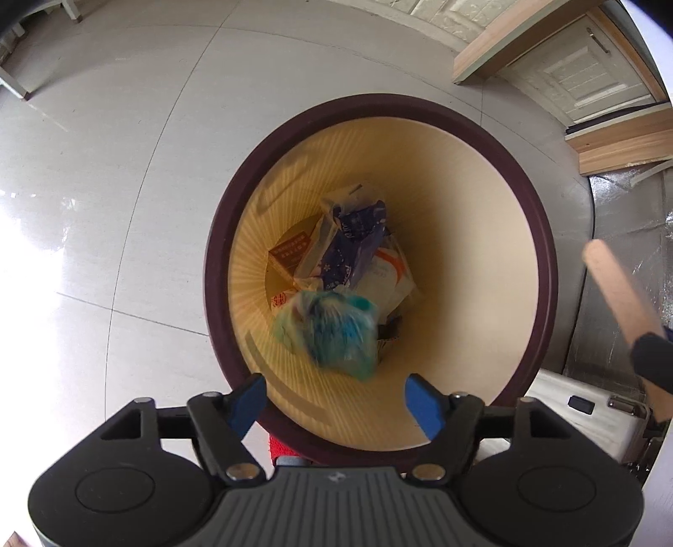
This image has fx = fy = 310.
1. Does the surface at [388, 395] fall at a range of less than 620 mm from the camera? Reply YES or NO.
YES
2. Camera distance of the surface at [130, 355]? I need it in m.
0.598 m
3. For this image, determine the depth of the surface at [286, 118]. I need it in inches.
24.3 in
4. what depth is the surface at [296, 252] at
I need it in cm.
36.7 cm
